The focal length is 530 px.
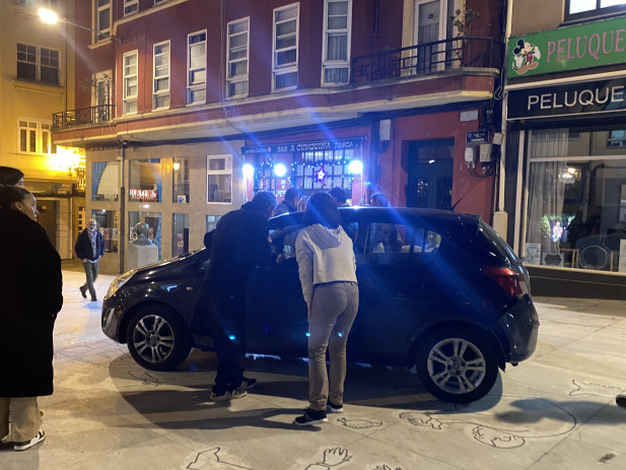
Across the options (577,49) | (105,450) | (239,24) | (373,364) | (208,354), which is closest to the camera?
(105,450)

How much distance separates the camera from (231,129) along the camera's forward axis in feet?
48.7

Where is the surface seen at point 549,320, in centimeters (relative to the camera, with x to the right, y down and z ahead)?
(371, 134, 856)

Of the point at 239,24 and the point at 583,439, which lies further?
the point at 239,24

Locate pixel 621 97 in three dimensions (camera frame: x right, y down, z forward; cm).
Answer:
(550, -244, 975)

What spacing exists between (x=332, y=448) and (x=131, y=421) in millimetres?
1671

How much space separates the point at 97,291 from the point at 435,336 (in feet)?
31.5

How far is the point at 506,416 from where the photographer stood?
15.2ft

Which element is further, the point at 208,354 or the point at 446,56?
the point at 446,56

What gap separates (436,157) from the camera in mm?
11959

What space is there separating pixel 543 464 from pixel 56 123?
21.8 m

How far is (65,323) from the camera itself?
27.2ft

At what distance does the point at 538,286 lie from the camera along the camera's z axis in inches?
432

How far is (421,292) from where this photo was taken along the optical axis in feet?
16.1

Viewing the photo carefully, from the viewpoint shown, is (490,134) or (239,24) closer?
(490,134)

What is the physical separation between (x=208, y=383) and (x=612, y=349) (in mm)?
4998

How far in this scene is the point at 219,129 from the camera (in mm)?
15108

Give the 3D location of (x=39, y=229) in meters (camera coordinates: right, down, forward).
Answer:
(-1.92, -0.04, 3.68)

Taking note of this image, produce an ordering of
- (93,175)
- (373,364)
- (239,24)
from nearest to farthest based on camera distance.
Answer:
(373,364), (239,24), (93,175)

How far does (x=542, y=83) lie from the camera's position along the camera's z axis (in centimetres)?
1046

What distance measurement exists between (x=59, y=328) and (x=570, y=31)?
10.3 meters

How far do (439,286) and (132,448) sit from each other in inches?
114

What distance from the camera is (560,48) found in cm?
1026
